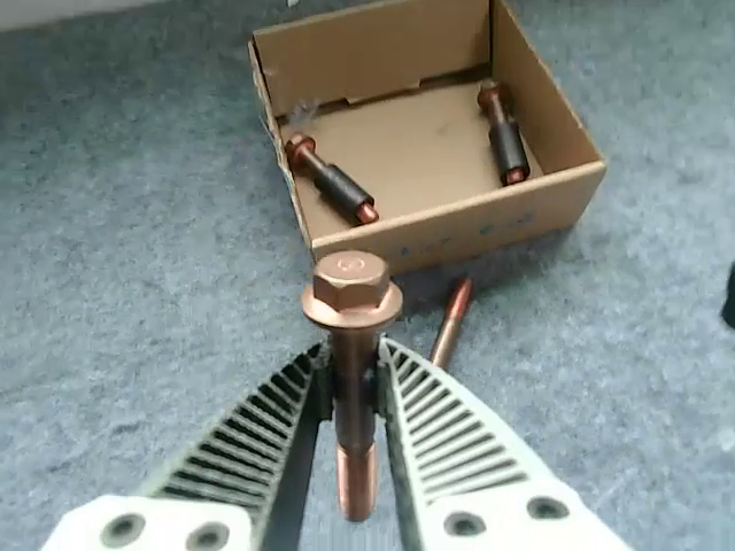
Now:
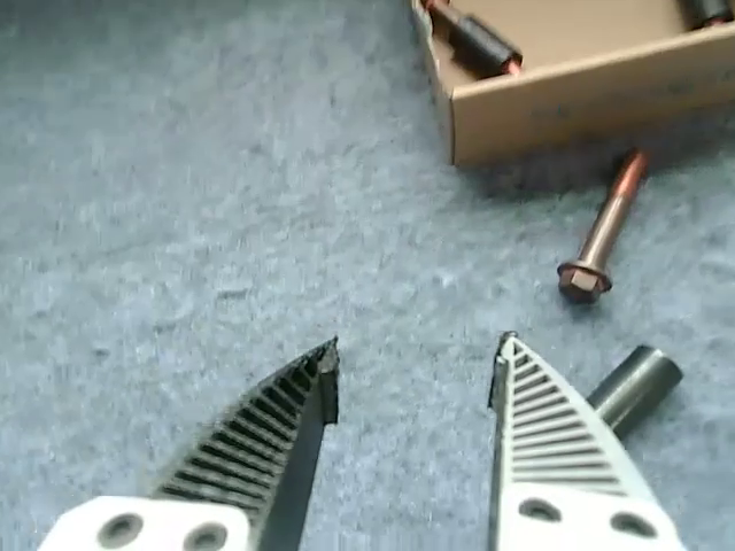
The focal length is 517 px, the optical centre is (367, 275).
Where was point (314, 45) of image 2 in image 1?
[199, 186]
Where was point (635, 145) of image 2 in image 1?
[465, 270]
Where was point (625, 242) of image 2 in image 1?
[458, 356]
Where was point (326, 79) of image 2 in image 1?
[212, 218]
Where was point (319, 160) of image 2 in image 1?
[207, 292]
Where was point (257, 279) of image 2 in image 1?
[151, 412]
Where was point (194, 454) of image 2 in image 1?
on the gripper
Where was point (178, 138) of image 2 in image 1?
[72, 275]
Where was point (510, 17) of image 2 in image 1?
[365, 166]
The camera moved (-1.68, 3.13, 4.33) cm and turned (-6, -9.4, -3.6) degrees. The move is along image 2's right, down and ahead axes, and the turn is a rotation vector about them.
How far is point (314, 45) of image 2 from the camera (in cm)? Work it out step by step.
Match in image 1: (199, 186)
Lens distortion: small
Corrected for the turn = (199, 186) rotated by (6, 9.4, 3.6) degrees = (293, 126)
Disparity in y = 126 − 45 = 81 px
Pixels from centre = 126 − 275 = -149 px
Depth = (focal length × move down − pixels from centre × move ahead) / disparity = (517 × 3.13 − (-149) × 4.33) / 81 = (1618.21 − (-645.17)) / 81 = 2263.38 / 81 = 27.9 cm
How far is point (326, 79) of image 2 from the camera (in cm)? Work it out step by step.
Match in image 1: (212, 218)
Lens distortion: small
Corrected for the turn = (212, 218) rotated by (6, 9.4, 3.6) degrees = (304, 158)
Disparity in y = 158 − 79 = 79 px
Pixels from centre = 158 − 275 = -117 px
Depth = (focal length × move down − pixels from centre × move ahead) / disparity = (517 × 3.13 − (-117) × 4.33) / 79 = (1618.21 − (-506.61)) / 79 = 2124.82 / 79 = 26.9 cm
